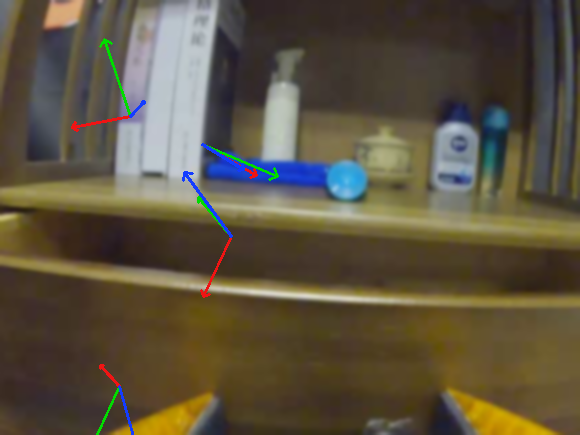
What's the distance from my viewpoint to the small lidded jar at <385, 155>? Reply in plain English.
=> Close to 51.9 centimeters.
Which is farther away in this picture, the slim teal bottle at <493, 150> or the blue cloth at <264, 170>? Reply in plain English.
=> The slim teal bottle, I'd say.
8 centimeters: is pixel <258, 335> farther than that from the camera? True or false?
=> True.
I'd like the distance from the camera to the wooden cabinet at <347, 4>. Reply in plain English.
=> Approximately 56.5 centimeters.
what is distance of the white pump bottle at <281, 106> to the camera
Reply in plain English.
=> Around 54.6 centimeters.
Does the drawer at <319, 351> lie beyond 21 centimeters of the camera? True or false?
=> False.
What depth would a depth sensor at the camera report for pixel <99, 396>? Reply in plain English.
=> I'd estimate 14.3 centimeters.
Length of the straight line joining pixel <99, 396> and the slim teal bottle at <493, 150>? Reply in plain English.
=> Roughly 58.9 centimeters.
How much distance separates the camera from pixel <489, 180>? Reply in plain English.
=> Around 57.6 centimeters.
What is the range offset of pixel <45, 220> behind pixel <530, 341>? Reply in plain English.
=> Depth difference is 17.5 centimeters.
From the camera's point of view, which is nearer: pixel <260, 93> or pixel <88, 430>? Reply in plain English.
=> Looks like pixel <88, 430>.
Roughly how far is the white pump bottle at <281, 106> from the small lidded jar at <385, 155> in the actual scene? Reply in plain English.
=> ~15.0 centimeters
